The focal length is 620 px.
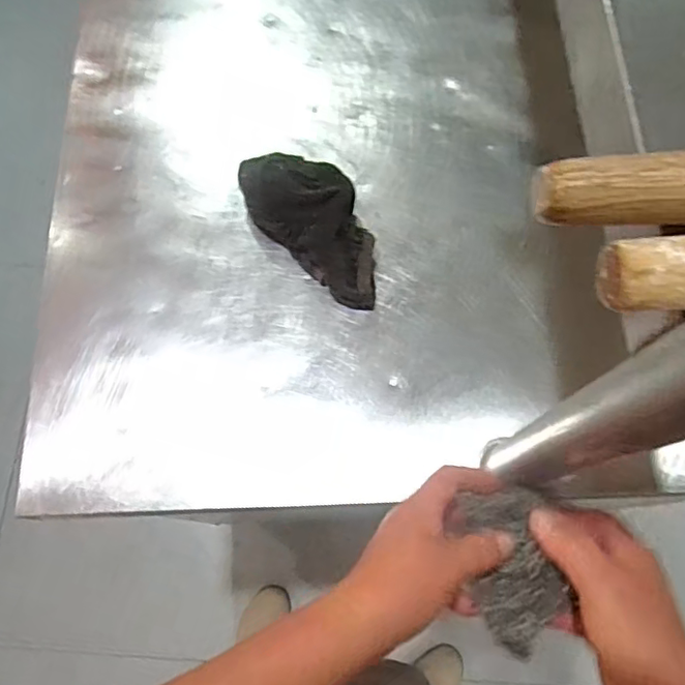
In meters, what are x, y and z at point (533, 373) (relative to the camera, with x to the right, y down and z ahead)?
(0.156, 0.025, 0.505)

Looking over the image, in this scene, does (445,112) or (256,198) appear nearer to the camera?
(256,198)

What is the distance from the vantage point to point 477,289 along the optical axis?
53.5cm

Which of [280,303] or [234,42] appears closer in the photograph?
[280,303]

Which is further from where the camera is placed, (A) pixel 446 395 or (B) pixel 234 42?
(B) pixel 234 42

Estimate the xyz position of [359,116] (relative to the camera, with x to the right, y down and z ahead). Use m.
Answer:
(0.016, -0.216, 0.588)

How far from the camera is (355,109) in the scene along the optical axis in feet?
1.94

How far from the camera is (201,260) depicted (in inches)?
21.74

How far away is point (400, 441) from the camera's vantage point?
50.1 cm

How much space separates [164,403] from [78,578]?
0.84 m

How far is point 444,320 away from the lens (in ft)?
1.73

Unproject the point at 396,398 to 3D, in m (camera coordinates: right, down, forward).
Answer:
(0.045, 0.047, 0.510)

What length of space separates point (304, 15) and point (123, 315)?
1.135 feet

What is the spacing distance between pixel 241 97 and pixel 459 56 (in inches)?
8.47

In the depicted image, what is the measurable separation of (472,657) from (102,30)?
45.80 inches

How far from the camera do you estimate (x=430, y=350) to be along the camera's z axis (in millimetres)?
521

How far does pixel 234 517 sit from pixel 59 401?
2.382ft

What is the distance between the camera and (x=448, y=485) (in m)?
0.41

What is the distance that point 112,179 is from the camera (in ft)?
1.87

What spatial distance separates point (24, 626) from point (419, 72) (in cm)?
118.4

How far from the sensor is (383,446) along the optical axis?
0.50 m
